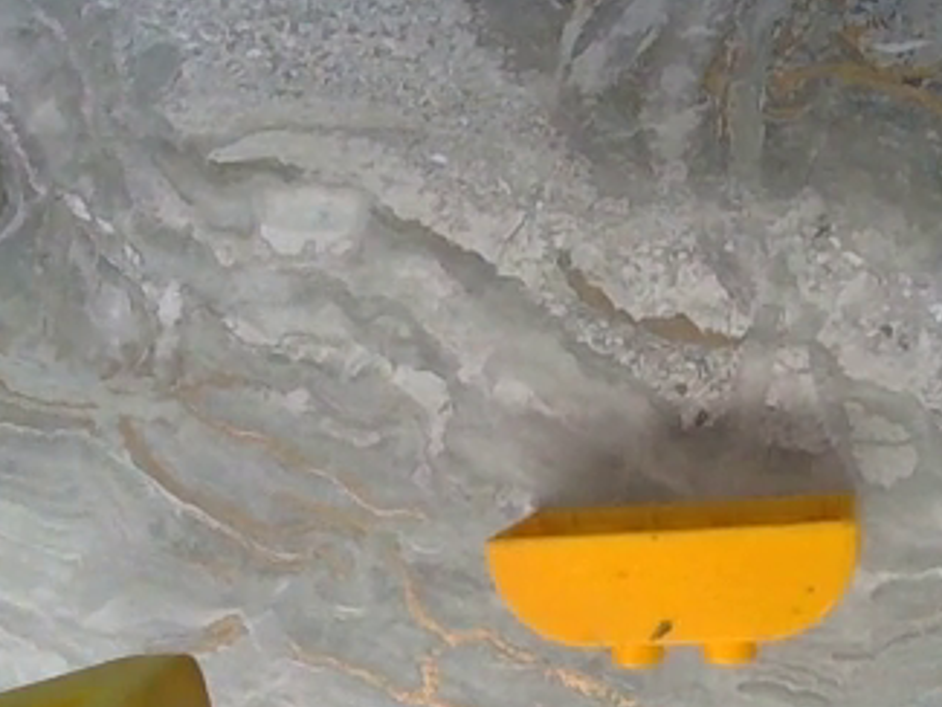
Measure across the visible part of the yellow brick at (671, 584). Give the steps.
Real size ≈ 6.0 cm
Opposite edges: (498, 594), (854, 574)
Size in the image = √((854 − 498)² + (594 − 574)²) = 357 px
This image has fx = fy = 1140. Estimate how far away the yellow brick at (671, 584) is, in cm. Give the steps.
Distance from the camera = focal length × real size ÷ size in the image = 1140 × 6.0 ÷ 357 = 19.2 cm
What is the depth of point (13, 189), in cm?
25.2
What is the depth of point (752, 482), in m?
0.218
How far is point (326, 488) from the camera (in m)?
0.235
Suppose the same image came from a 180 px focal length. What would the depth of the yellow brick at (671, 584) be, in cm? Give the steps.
Distance from the camera = focal length × real size ÷ size in the image = 180 × 6.0 ÷ 357 = 3.0 cm
